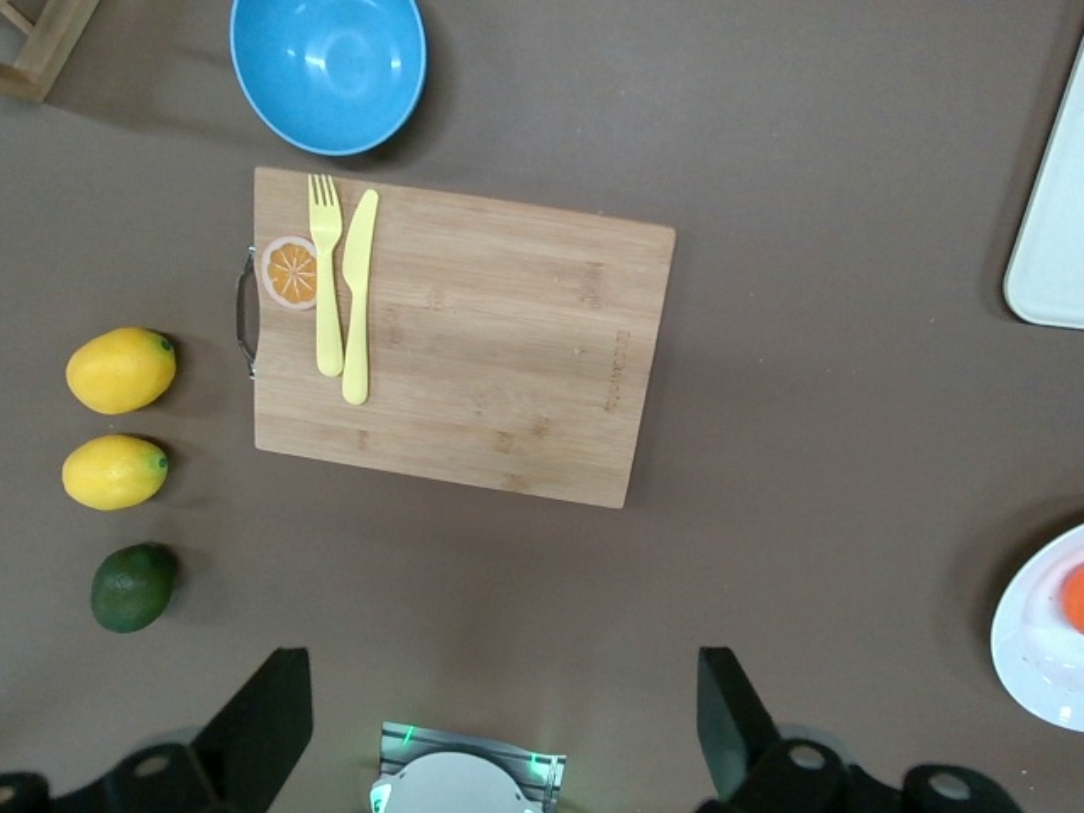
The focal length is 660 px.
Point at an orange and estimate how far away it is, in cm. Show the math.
Position in the image: (288, 270)
Edge pixels: (288, 236), (288, 307)
Size in the image = 307 - 236 = 71 px
Real size ~ 5.6 cm
Depth = focal length * real size / size in the image = 660 * 5.6 / 71 = 52.1 cm
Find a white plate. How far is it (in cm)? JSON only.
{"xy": [1037, 644], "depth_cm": 58.5}
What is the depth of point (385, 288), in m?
0.525
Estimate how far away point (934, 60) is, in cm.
45.7
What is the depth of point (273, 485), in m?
0.601
